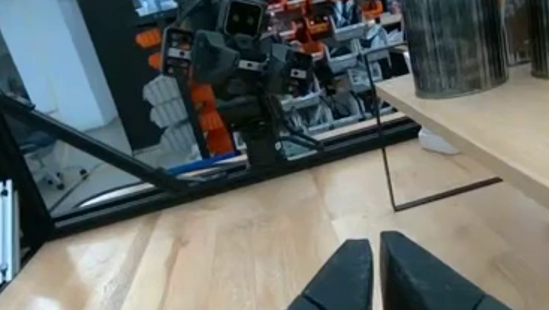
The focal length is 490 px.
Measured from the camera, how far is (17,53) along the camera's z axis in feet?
14.751

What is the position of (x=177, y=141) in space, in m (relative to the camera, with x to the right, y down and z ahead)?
(-0.630, -0.086, 3.279)

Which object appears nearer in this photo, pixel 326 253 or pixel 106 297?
pixel 326 253

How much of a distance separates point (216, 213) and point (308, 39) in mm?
1972

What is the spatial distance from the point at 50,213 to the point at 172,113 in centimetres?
245.7

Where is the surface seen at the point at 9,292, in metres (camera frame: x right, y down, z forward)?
(-0.329, 0.173, 0.635)

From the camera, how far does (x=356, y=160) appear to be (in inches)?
29.28

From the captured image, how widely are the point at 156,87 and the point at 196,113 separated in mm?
330

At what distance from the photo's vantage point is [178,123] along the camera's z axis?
3.234 meters

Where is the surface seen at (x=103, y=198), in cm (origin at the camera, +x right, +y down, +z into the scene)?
(-28.9, 7.5, 86.0)

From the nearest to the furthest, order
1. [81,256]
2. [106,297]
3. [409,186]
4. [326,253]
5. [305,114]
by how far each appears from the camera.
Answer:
[326,253] < [106,297] < [409,186] < [81,256] < [305,114]

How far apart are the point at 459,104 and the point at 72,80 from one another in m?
4.680

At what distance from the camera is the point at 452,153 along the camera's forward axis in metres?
0.656

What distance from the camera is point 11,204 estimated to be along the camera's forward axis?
2.397ft

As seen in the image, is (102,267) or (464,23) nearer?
(464,23)

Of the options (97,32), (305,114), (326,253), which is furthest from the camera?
(97,32)

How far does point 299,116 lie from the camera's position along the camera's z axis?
2.557m

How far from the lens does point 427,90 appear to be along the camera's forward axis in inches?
14.94

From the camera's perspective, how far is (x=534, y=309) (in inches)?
12.91

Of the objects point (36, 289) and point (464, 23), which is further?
point (36, 289)

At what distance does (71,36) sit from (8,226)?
163.76 inches

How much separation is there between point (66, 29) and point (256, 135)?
4.227m

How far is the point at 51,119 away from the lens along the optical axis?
2.417ft
